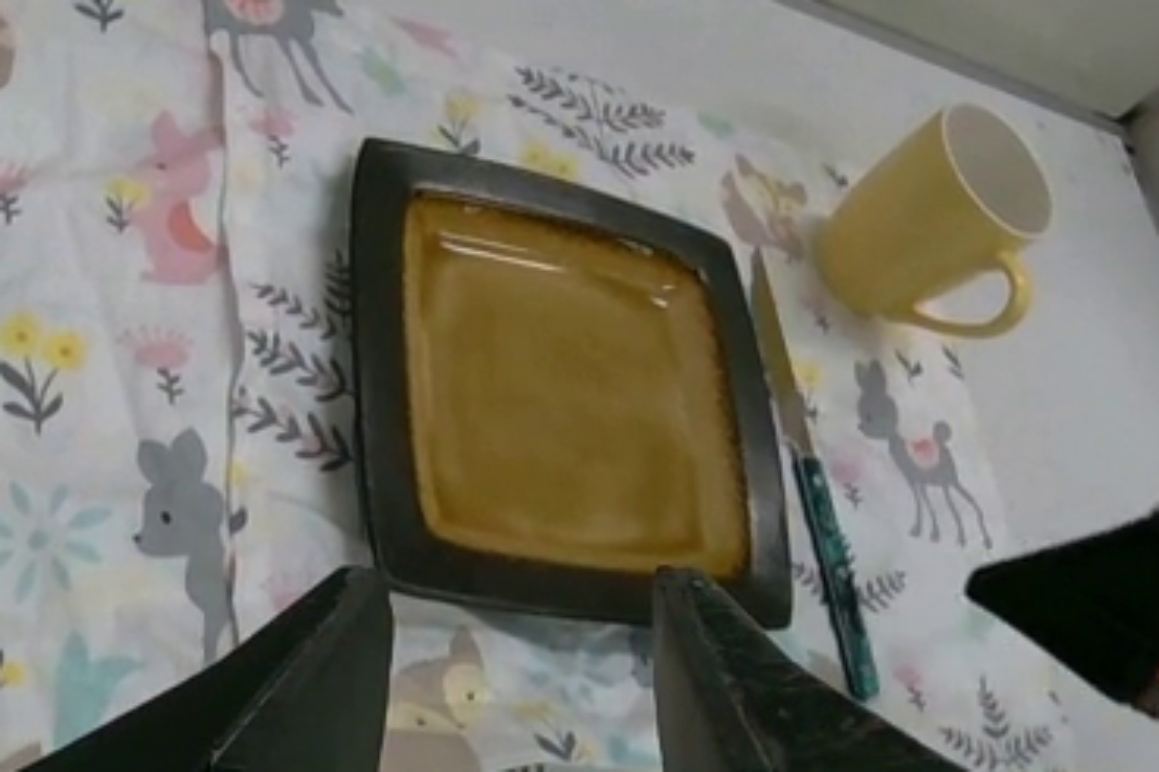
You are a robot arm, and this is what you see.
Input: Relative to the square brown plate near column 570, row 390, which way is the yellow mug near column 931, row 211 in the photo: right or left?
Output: right
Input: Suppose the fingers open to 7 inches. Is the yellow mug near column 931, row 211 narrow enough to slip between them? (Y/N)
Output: Y
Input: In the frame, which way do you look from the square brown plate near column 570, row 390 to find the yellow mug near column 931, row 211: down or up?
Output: up
